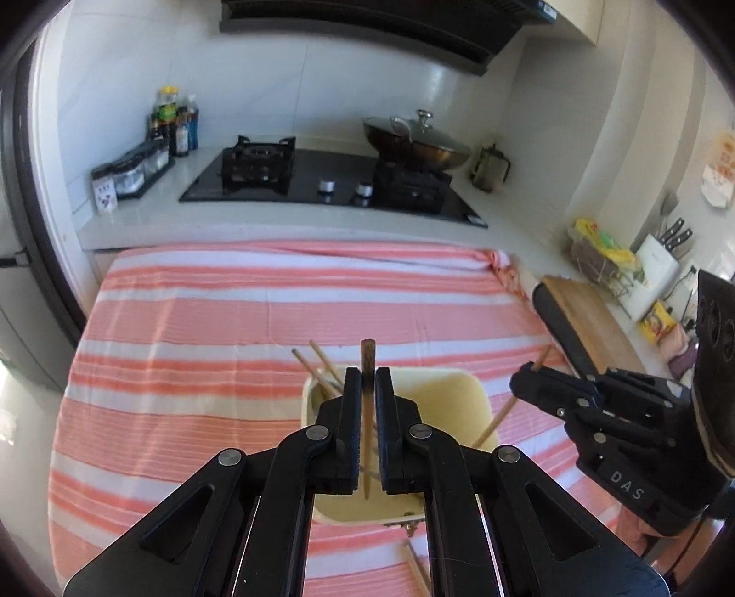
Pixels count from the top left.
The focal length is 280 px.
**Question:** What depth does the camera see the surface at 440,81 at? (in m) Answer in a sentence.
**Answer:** The camera is separated from the surface at 440,81 by 0.771 metres.

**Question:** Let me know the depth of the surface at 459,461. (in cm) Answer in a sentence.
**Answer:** The distance between the lens and the surface at 459,461 is 6.4 centimetres.

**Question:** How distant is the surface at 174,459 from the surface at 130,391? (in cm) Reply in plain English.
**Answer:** Straight-line distance, the surface at 130,391 to the surface at 174,459: 11.4 centimetres.

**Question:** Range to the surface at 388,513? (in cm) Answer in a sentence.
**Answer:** The distance between the lens and the surface at 388,513 is 23.6 centimetres.

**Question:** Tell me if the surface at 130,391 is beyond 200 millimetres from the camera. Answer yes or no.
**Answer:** yes

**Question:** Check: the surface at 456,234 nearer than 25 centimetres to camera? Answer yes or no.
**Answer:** no

